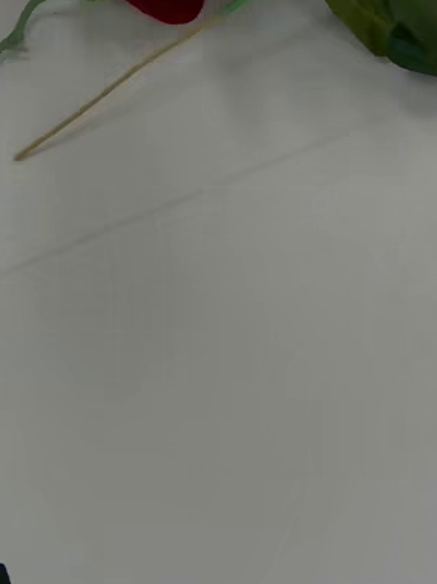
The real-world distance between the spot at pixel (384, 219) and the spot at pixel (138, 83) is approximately 6.0 in.
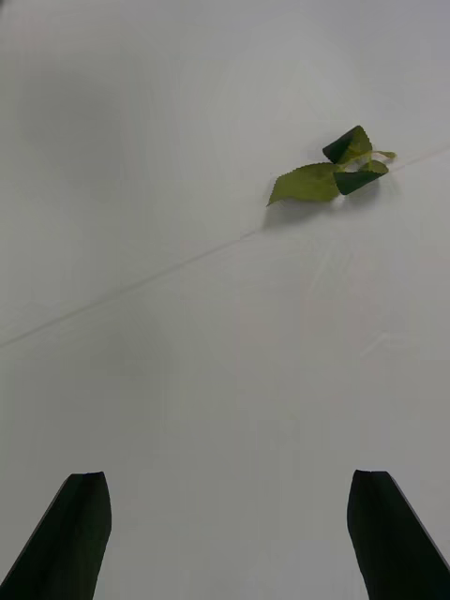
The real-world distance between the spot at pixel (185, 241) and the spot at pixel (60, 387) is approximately 5.8 in.
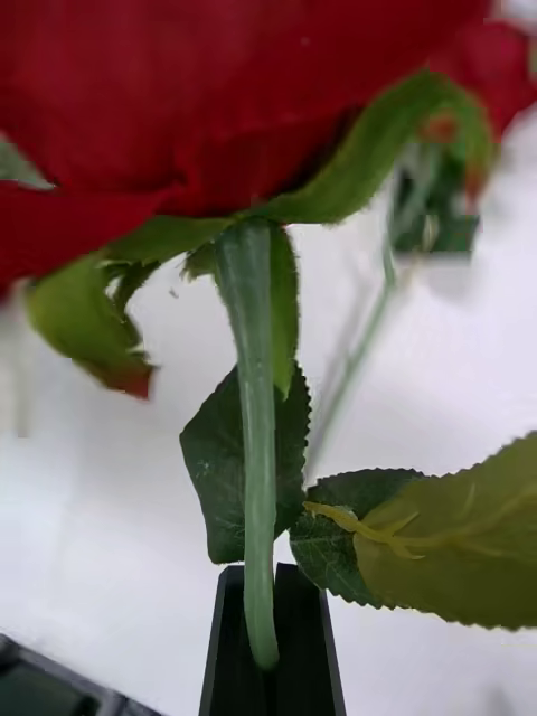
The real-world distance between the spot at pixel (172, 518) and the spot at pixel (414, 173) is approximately 11.8 in.
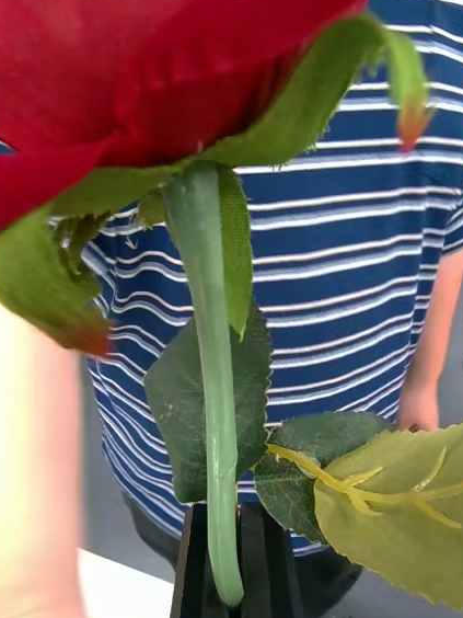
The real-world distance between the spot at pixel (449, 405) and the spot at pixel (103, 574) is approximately 58.8 in.
